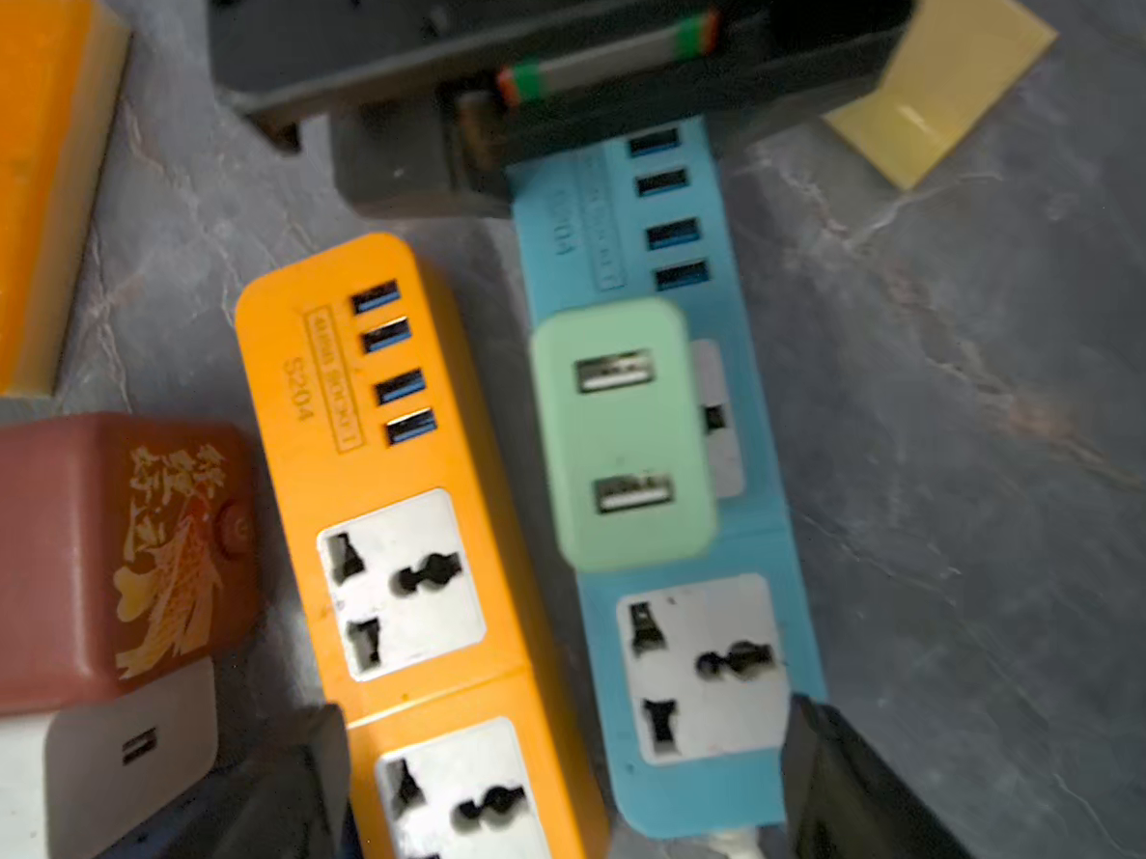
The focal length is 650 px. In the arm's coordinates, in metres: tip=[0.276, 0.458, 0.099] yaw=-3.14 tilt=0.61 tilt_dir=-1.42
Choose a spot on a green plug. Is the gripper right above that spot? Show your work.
Green plug: at (615, 374)
Going straight down, the gripper lands at: (580, 669)
Offset right in the picture ≈ 0.008 m
Offset up in the picture ≈ 0.053 m
Picture right, in the arm's axes = (cos(yaw), sin(yaw)) = (cos(-3.14), sin(-3.14)) = (-1.000, -0.002)
Picture up, in the arm's axes = (-sin(yaw), cos(yaw)) = (0.002, -1.000)
Move = offset right × picture right + offset up × picture up = 0.008 × (-1.000, -0.002) + 0.053 × (0.002, -1.000) = (-0.008, -0.053) m
New position = tip + move = (0.276, 0.458) + (-0.008, -0.053) = (0.268, 0.405) m
Distance to move = √((-0.008)² + (-0.053)²) = 0.054 m
Lined up (within 0.02 m)? 0.054 ≥ 0.02, so no
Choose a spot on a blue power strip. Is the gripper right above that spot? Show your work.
Blue power strip: at (622, 220)
Going straight down, the gripper lands at: (580, 669)
Offset right in the picture ≈ 0.010 m
Offset up in the picture ≈ 0.091 m
Picture right, in the arm's axes = (cos(yaw), sin(yaw)) = (cos(-3.14), sin(-3.14)) = (-1.000, -0.002)
Picture up, in the arm's axes = (-sin(yaw), cos(yaw)) = (0.002, -1.000)
Move = offset right × picture right + offset up × picture up = 0.010 × (-1.000, -0.002) + 0.091 × (0.002, -1.000) = (-0.010, -0.091) m
New position = tip + move = (0.276, 0.458) + (-0.010, -0.091) = (0.266, 0.367) m
Distance to move = √((-0.010)² + (-0.091)²) = 0.092 m
Lined up (within 0.02 m)? 0.092 ≥ 0.02, so no
